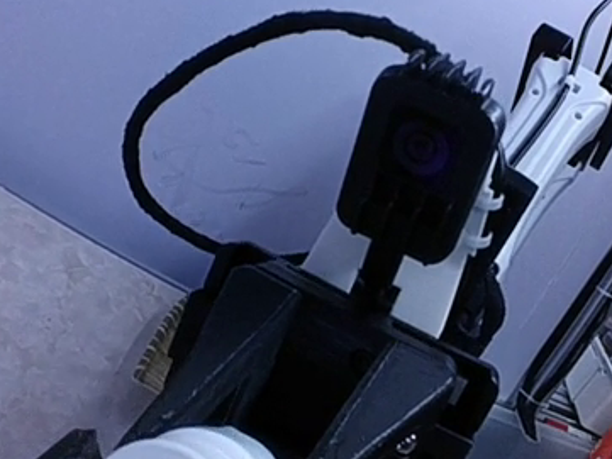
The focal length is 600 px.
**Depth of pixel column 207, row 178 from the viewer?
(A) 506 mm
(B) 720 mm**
(B) 720 mm

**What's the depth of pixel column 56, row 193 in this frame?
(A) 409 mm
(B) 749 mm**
(B) 749 mm

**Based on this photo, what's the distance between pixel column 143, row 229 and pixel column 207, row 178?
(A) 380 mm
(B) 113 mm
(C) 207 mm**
(B) 113 mm

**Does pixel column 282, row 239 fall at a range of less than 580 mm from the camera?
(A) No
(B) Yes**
(A) No

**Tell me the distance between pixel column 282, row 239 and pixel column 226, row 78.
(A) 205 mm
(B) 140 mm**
(A) 205 mm

